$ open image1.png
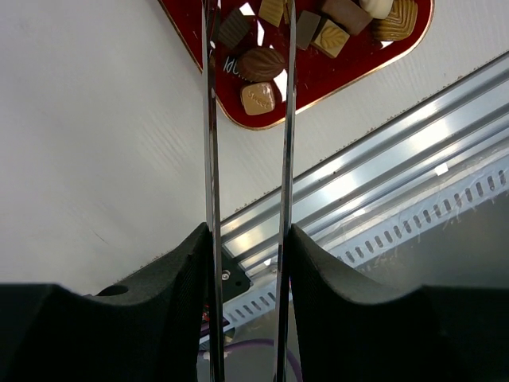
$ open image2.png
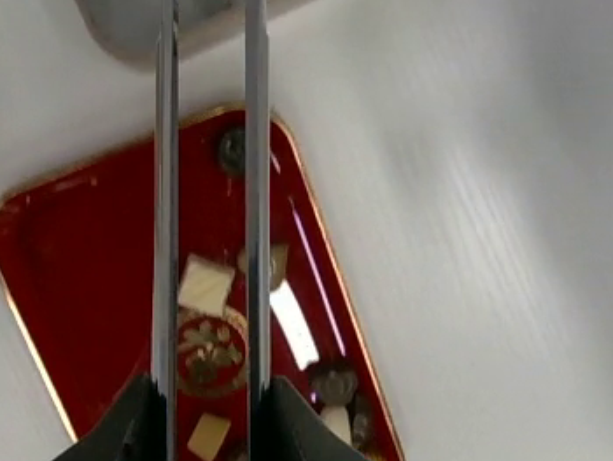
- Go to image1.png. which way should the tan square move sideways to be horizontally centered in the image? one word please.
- Left.
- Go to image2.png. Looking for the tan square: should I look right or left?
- Left.
